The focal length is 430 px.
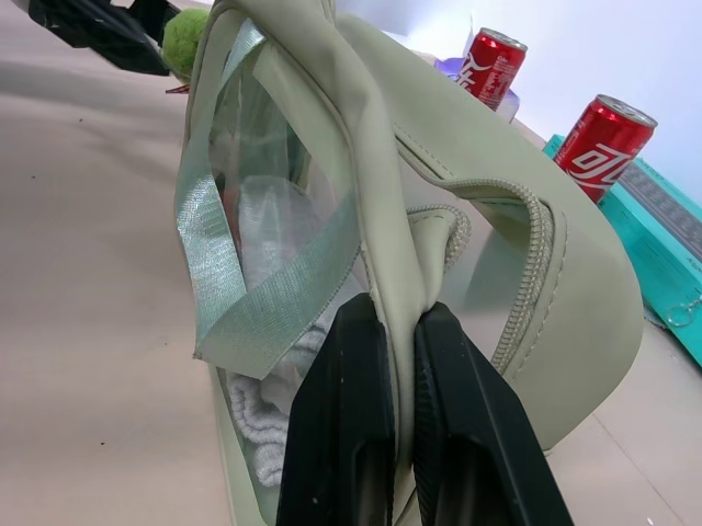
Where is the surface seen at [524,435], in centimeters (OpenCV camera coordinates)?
(2.6, 2.5, 6.2)

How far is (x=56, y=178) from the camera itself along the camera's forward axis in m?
0.296

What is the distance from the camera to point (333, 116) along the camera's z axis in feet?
0.379

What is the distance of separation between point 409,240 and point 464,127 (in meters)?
0.056

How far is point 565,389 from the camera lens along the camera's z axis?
0.099m

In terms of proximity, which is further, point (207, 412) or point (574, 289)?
point (207, 412)

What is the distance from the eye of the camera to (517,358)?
0.296ft

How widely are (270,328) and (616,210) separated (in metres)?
0.433

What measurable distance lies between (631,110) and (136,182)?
398 millimetres

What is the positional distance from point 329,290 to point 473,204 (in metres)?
0.041

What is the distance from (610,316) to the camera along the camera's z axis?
3.70 inches

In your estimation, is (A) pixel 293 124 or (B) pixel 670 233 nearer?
(A) pixel 293 124

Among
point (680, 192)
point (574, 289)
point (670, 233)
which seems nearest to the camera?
point (574, 289)

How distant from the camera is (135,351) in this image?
8.70 inches

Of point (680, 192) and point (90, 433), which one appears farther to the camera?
point (680, 192)

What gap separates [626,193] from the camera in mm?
460

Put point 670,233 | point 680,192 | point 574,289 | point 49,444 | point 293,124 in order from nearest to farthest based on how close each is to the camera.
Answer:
point 574,289, point 293,124, point 49,444, point 670,233, point 680,192

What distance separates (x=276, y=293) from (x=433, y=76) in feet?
0.279

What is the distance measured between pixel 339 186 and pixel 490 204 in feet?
0.122

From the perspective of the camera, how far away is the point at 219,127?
0.197 meters

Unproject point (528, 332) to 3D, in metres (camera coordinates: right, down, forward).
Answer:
(0.037, 0.014, 0.088)

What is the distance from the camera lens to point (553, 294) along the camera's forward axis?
8.9cm

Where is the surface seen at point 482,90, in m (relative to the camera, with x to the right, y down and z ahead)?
(0.141, -0.181, 0.453)
